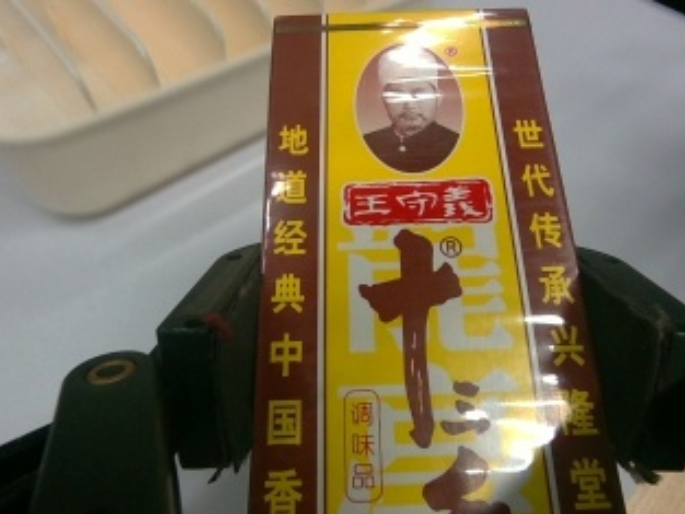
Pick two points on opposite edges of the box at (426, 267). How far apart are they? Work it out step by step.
Actual size ~ 5.3 cm
Edges: (263, 267), (576, 267)
Size in the image = 576 - 263 = 313 px
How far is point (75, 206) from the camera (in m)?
0.185
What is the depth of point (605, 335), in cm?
7.2
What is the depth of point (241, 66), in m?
0.187
